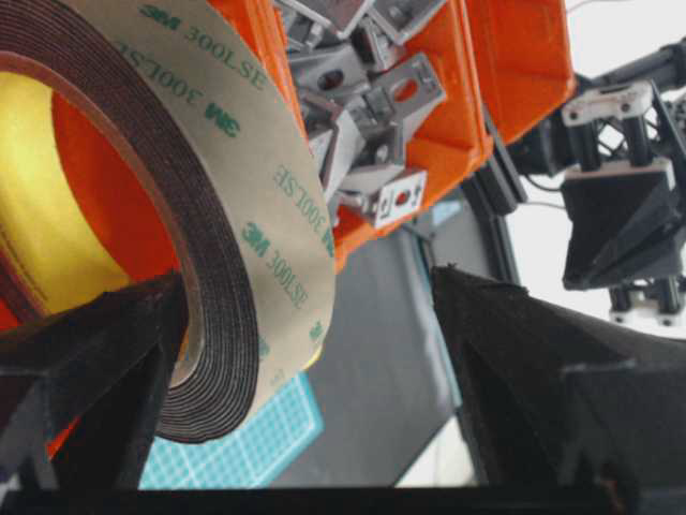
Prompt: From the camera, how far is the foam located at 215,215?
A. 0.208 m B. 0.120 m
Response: B.

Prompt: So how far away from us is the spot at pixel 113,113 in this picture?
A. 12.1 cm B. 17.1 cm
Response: A.

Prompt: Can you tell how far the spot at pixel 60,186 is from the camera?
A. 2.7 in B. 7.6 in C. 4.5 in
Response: B.

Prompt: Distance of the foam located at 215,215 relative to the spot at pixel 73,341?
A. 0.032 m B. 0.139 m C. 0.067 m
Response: A.

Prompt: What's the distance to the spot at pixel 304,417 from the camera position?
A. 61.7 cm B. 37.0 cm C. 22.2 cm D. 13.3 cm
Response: A.

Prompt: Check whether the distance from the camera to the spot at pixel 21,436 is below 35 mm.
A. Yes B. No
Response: B.

